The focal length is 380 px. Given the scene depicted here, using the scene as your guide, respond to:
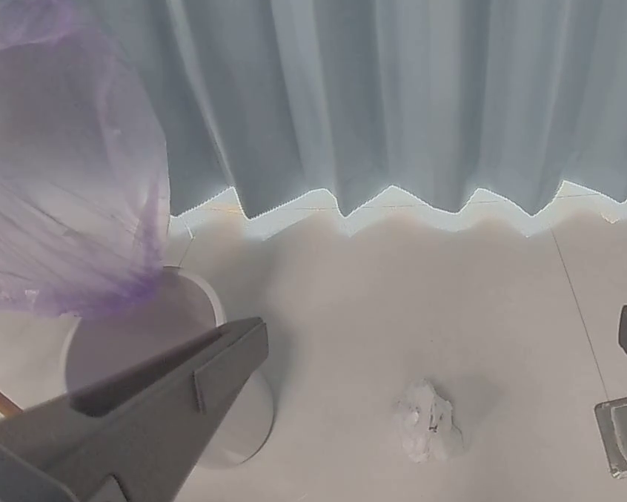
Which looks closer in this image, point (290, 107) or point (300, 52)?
point (300, 52)

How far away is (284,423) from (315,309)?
19.7cm

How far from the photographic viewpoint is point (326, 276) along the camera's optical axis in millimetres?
740

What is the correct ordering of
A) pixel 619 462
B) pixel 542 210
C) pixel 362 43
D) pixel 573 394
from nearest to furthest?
1. pixel 619 462
2. pixel 573 394
3. pixel 362 43
4. pixel 542 210

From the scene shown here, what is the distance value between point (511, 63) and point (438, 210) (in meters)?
0.346

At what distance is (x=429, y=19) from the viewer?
454 mm

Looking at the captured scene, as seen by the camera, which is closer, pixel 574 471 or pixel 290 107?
pixel 574 471

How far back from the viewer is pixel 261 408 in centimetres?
56.6

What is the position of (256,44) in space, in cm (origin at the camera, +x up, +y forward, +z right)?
(33.4, 60.2, -11.3)

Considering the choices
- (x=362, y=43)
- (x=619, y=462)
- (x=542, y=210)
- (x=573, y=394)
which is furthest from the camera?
(x=542, y=210)

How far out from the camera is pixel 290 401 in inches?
24.07

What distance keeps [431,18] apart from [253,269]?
1.858 ft

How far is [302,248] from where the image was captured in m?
0.801

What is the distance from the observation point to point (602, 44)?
0.410 m

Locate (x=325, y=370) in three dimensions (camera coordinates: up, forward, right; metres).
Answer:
(-0.187, 0.627, 0.013)

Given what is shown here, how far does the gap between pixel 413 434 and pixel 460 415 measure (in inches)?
3.18

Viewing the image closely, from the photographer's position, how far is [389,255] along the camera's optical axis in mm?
729

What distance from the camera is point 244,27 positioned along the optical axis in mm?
574

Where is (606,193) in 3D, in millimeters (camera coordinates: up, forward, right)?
(84, 600, 564)

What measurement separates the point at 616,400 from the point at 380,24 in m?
0.682

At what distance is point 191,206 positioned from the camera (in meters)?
0.906

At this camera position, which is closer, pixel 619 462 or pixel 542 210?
pixel 619 462

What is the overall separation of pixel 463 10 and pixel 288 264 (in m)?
0.556
